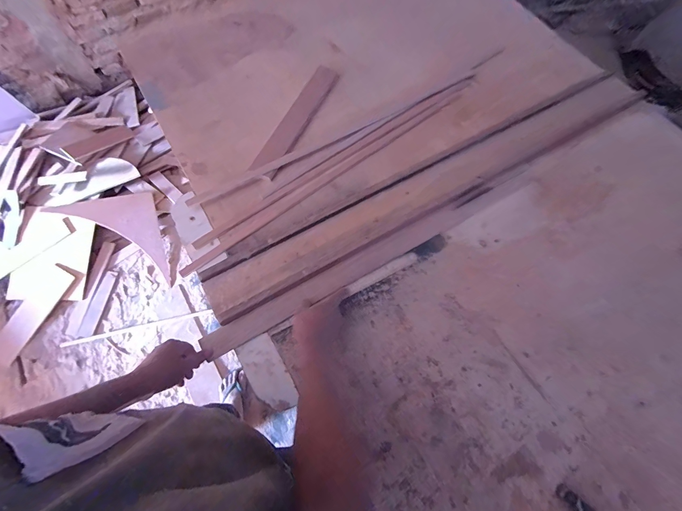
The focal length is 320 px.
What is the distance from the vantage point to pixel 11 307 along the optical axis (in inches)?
52.73

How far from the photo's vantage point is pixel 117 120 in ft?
5.27

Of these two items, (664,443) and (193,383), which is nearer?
(664,443)

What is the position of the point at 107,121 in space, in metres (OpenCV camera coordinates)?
(-1.175, -0.672, 1.589)

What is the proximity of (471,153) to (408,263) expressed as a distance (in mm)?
327

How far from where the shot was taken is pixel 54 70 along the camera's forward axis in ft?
4.96

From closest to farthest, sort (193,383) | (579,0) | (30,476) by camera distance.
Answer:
(30,476), (193,383), (579,0)

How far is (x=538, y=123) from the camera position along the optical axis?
795mm

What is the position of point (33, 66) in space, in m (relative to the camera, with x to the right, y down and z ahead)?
(-1.415, -0.871, 1.455)

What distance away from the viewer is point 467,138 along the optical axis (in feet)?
2.61

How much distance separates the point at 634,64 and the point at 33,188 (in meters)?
3.03

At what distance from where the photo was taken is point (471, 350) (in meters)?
0.62

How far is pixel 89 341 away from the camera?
1.33m

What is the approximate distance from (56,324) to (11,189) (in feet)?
2.04

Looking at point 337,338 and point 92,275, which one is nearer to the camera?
point 337,338

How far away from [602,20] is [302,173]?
2.16 metres

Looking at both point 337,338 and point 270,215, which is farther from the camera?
point 270,215

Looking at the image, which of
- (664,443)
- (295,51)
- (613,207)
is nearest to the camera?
(664,443)

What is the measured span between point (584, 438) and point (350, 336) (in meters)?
0.45

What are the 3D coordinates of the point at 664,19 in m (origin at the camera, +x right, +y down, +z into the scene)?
(1.623, -1.185, 1.583)

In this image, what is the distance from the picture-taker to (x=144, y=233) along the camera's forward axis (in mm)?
1508

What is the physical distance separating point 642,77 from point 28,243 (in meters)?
3.12

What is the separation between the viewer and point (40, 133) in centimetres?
150.8
